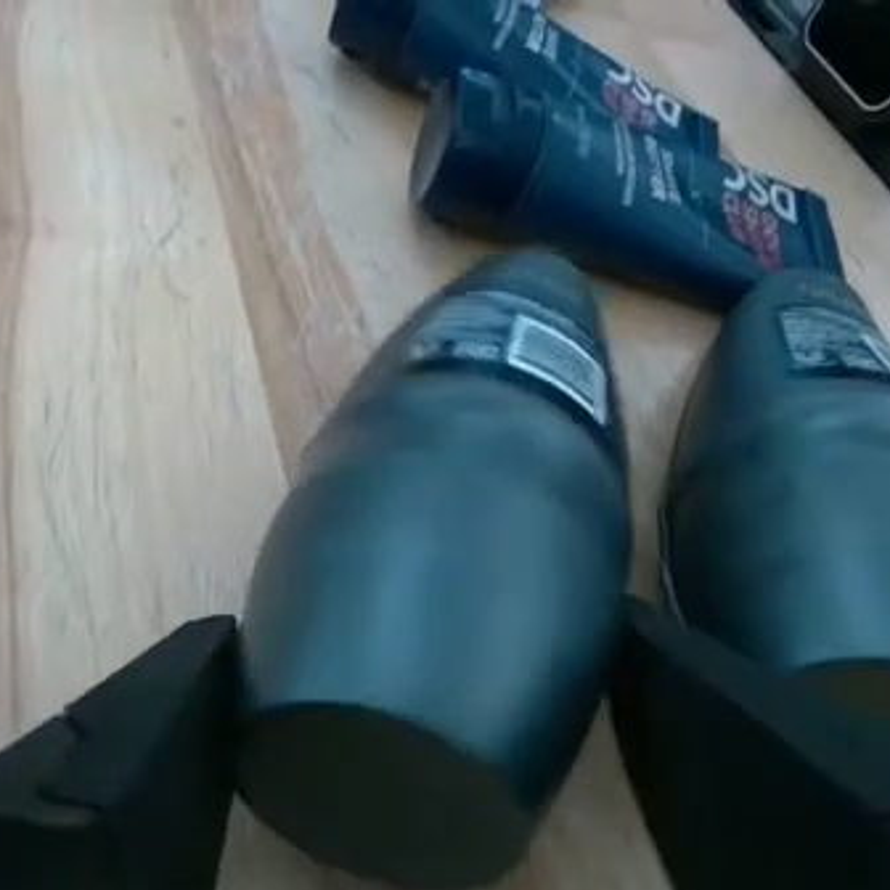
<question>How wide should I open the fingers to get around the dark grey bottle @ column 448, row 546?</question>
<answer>0.041 metres</answer>
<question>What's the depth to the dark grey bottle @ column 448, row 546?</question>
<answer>0.091 metres</answer>
